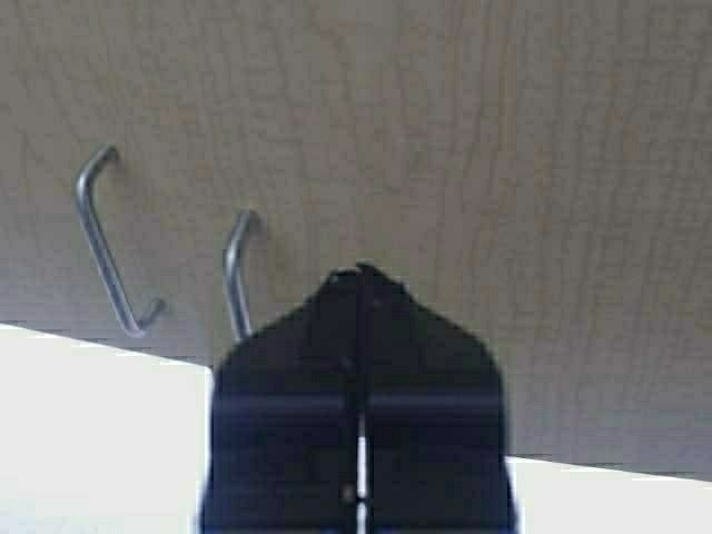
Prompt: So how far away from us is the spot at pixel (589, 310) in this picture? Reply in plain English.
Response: The spot at pixel (589, 310) lies at roughly 12.8 in from the camera.

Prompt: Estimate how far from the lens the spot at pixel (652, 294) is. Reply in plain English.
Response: As far as I can tell, the spot at pixel (652, 294) is 12.3 in from the camera.

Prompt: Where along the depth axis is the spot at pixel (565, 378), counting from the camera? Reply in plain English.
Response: As far as I can tell, the spot at pixel (565, 378) is 13.8 in from the camera.

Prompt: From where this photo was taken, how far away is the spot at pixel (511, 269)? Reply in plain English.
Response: In this image, the depth of the spot at pixel (511, 269) is roughly 12.6 in.

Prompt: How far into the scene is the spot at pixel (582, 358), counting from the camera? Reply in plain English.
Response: From the viewpoint of this photo, the spot at pixel (582, 358) is 13.5 in away.

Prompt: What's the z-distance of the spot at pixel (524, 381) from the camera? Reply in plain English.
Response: The camera is separated from the spot at pixel (524, 381) by 14.0 in.

